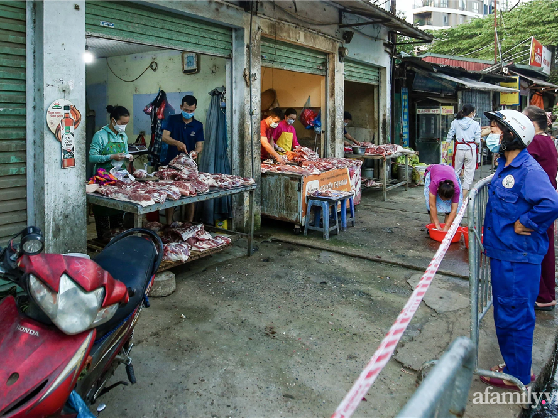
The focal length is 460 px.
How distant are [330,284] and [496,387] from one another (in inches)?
92.1

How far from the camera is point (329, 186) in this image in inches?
318

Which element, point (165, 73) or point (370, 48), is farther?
point (370, 48)

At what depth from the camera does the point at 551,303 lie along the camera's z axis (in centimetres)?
482

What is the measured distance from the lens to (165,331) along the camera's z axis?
422 cm

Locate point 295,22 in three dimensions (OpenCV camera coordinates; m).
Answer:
(0.29, -3.34, 8.26)

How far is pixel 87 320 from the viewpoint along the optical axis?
2.21 m

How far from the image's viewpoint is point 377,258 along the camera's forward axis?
254 inches

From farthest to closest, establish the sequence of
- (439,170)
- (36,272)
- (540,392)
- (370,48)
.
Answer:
(370,48) > (439,170) > (540,392) > (36,272)

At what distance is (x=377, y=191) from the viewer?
11898mm

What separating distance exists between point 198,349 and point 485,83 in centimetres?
1628

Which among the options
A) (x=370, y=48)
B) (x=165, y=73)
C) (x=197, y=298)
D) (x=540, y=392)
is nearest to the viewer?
(x=540, y=392)

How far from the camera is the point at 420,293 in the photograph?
2741mm

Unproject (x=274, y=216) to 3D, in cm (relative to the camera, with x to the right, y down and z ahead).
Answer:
(-8, 13, 786)

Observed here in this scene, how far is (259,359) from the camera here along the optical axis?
149 inches

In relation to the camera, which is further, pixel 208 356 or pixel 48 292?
pixel 208 356

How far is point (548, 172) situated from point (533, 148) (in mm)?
293

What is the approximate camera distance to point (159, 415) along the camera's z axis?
3027mm

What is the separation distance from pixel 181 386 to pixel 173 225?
3259 mm

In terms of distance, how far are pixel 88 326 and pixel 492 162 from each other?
15.3 metres

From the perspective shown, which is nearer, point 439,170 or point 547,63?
point 439,170

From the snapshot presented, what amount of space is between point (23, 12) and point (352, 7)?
6698 millimetres

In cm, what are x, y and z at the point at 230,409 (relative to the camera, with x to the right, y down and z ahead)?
(-33, 136, 311)
